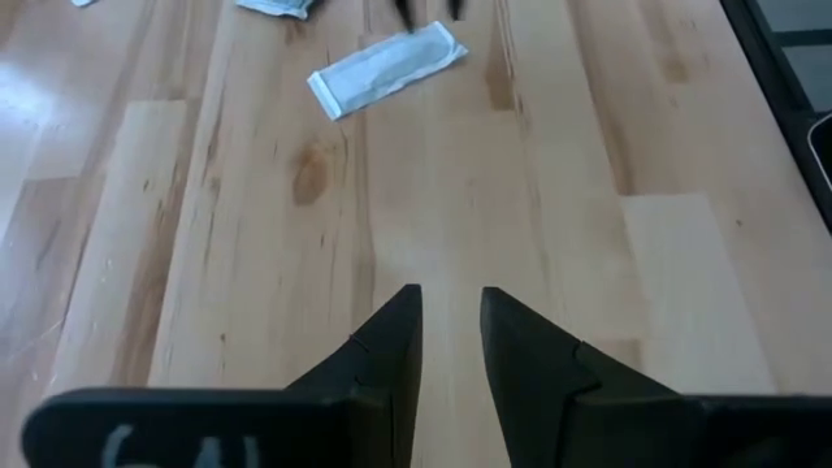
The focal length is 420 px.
Which way must you shift to be aligned with the long plain white wrapper @ (411, 56): left or right?
a. left
b. right
a.
Vertically, in the tool's frame, how far is it from the tool tip's line to the long plain white wrapper @ (411, 56)?
a. down by 7.2 centimetres
b. up by 7.2 centimetres
b.
Quick check: fingertips to the long plain white wrapper @ (411, 56), along the approach axis, how far?
a. 29.6 centimetres
b. 17.7 centimetres
b.
